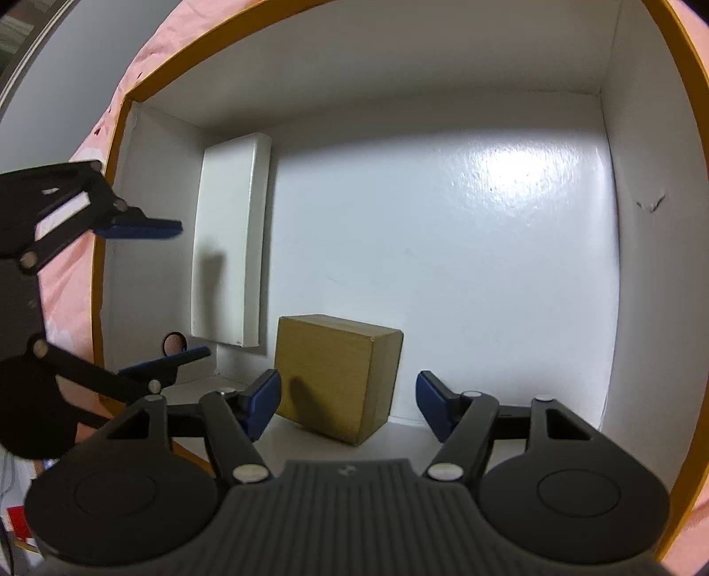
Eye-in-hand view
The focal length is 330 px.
Question: Estimate how far from the lens the spot at pixel 379,32 is.
[1] 2 inches
[2] 5 inches
Answer: 2

Question: Find the distance between the spot at pixel 540,234 and the camera.
[1] 11 inches
[2] 6 inches
Answer: 2

Question: From this vantage point, how far off is the spot at pixel 570,179?
[1] 6 inches
[2] 11 inches
Answer: 1

